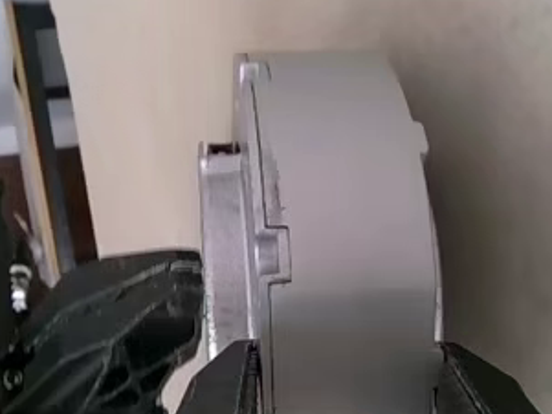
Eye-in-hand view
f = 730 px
Operator: Say which is more distant from the camera: the motor housing at <343, 286> or the point at <435, 85>.
Robot: The more distant is the point at <435, 85>.
Operator: how about the point at <242, 301>, is it farther than 70 mm from the camera
Yes or no?
Robot: Yes
Operator: When you look at this photo, can you tell me which of the two, the point at <316, 187> or the point at <519, 314>, is positioned farther away from the camera that took it?
Robot: The point at <519, 314> is further.
Operator: what depth is the point at <287, 350> at
Robot: It's about 90 mm away.
Operator: At what distance from the camera does the point at <283, 83> appear?
Robot: Around 107 mm.
Operator: Determine whether the point at <318, 402> is positioned at a distance of less than 65 mm from the camera. Yes or no?
Robot: No
Operator: Based on this photo, what's the distance between the point at <318, 402> and the motor housing at <343, 286>?
Robot: About 15 mm.
